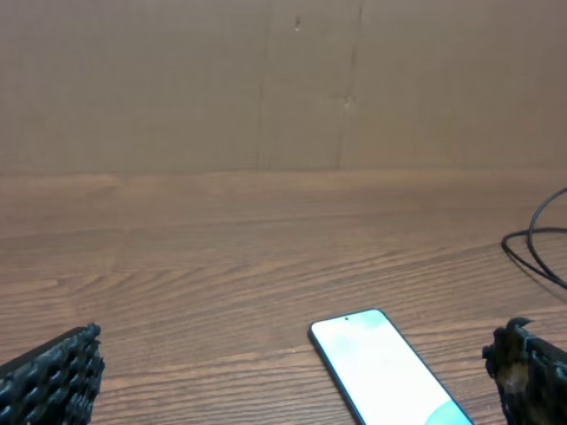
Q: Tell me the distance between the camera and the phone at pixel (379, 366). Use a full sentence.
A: From the viewpoint of this photo, the phone at pixel (379, 366) is 305mm away.
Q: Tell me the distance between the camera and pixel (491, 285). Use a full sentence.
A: From the viewpoint of this photo, pixel (491, 285) is 422mm away.
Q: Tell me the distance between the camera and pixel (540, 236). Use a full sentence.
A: From the viewpoint of this photo, pixel (540, 236) is 529mm away.
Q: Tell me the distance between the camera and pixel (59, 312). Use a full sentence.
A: From the viewpoint of this photo, pixel (59, 312) is 329mm away.
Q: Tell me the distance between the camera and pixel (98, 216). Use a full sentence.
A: From the viewpoint of this photo, pixel (98, 216) is 468mm away.
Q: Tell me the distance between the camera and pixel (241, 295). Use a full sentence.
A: From the viewpoint of this photo, pixel (241, 295) is 369mm away.
